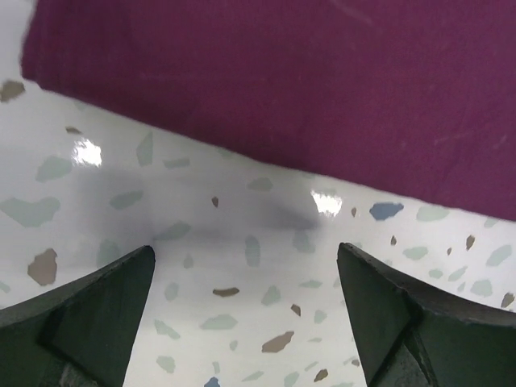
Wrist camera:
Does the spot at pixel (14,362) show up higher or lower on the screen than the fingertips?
The spot at pixel (14,362) is lower in the image.
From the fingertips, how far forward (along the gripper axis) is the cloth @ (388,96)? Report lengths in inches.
1.9 inches along the approach axis.
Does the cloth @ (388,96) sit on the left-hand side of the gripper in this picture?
Nope.
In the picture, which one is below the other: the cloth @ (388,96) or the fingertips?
In the picture, the fingertips are below the cloth @ (388,96).
